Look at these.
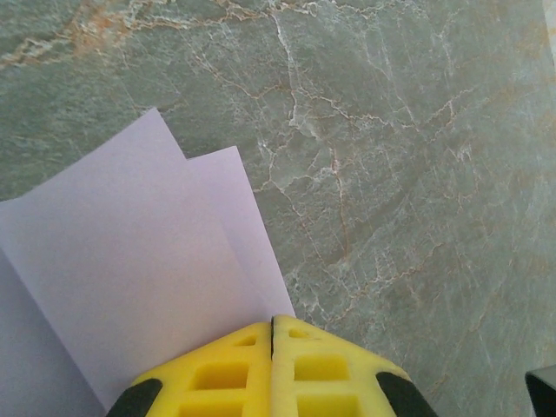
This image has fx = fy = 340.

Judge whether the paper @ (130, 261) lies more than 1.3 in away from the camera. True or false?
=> True.
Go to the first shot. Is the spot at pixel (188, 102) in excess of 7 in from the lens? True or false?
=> False.
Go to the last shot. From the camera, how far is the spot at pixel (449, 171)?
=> 7.6 in.
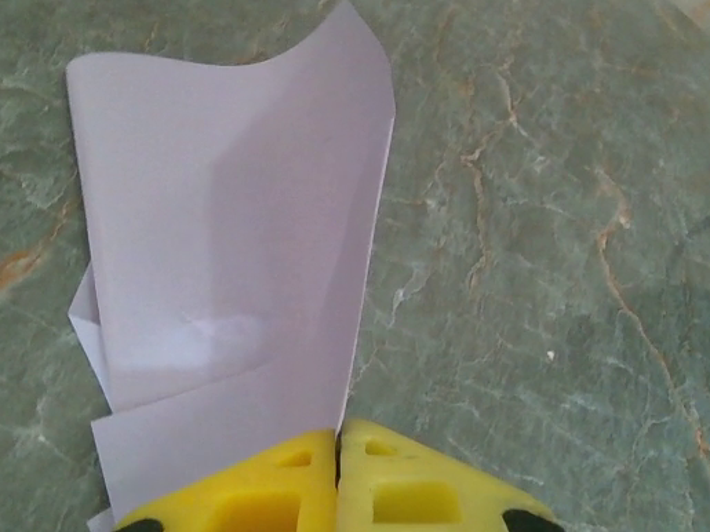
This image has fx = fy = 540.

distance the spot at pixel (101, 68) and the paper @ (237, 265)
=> 3.0 in.
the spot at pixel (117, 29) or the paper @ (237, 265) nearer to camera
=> The paper @ (237, 265).
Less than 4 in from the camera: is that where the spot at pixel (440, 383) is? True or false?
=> False.
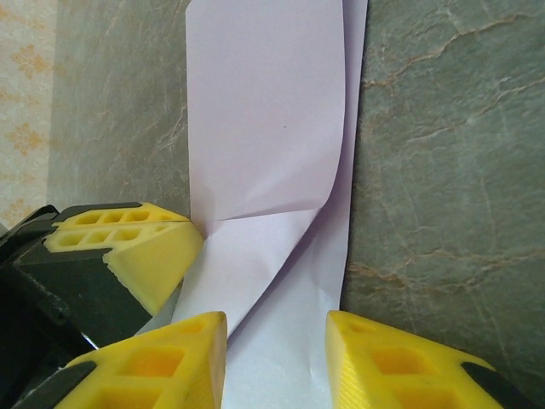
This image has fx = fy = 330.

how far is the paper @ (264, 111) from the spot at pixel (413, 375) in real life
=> 4.0 in.
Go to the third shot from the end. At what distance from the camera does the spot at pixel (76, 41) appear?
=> 3.0 in.
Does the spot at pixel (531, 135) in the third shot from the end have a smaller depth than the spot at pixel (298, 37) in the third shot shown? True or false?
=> False.
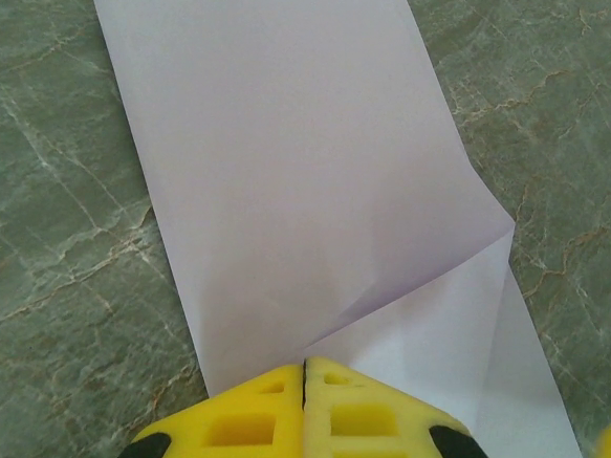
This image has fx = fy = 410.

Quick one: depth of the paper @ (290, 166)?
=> 4.2 in.
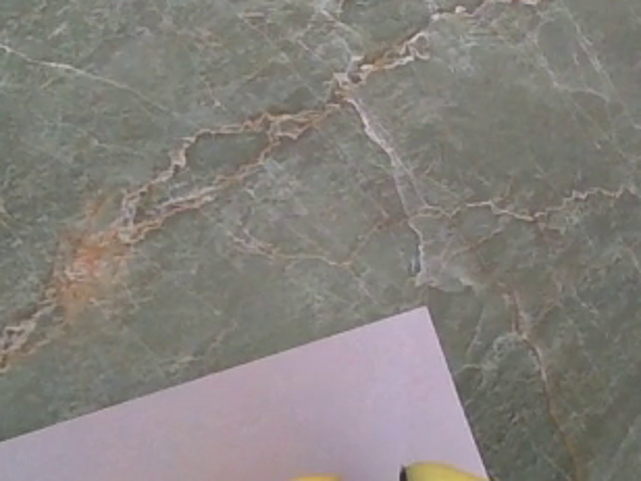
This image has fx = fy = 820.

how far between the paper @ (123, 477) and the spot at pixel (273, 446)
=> 1.0 in.
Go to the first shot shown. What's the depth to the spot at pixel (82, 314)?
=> 2.7 in.
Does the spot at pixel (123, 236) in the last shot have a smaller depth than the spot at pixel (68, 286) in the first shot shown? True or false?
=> False.
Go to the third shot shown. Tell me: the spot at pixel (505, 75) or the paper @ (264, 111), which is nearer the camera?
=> The spot at pixel (505, 75).
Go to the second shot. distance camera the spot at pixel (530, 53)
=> 11.4 in.
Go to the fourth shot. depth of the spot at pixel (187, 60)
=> 4.1 in.
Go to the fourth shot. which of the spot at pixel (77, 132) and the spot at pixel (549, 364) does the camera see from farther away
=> The spot at pixel (549, 364).
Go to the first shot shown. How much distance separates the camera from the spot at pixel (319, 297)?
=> 4.5 in.
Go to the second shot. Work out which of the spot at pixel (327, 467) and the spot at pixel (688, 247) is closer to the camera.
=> The spot at pixel (327, 467).
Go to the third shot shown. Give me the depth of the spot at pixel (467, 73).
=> 3.0 in.
